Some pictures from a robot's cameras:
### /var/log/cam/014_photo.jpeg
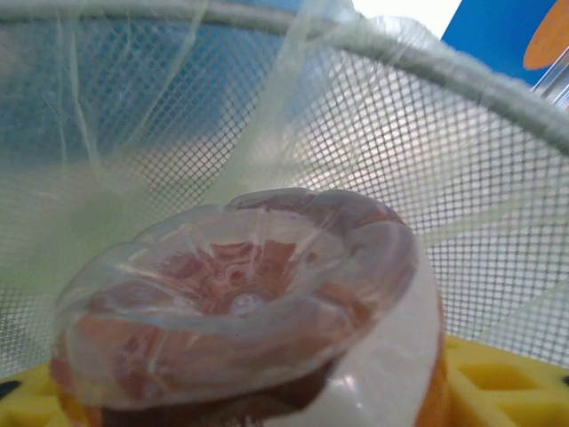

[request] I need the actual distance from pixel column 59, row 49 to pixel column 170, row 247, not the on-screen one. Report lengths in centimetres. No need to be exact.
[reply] 6 cm
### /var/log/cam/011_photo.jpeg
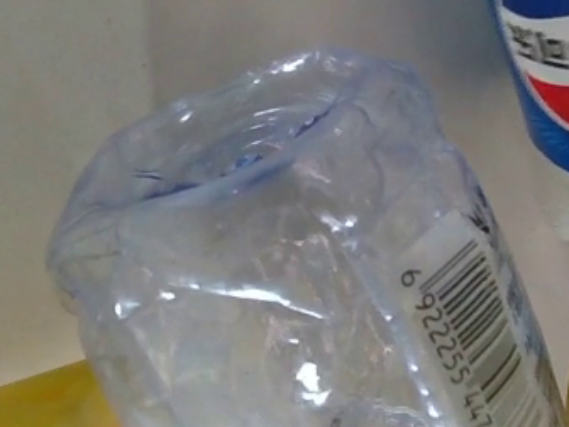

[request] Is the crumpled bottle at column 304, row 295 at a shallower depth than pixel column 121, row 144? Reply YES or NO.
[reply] YES
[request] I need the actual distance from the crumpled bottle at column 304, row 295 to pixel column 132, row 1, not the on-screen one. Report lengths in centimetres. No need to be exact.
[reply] 5 cm
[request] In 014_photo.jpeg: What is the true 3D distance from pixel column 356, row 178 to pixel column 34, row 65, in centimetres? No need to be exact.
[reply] 11 cm
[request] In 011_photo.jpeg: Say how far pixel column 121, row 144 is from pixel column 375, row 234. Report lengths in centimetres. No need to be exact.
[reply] 4 cm
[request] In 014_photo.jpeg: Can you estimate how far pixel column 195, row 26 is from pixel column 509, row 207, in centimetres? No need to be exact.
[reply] 12 cm
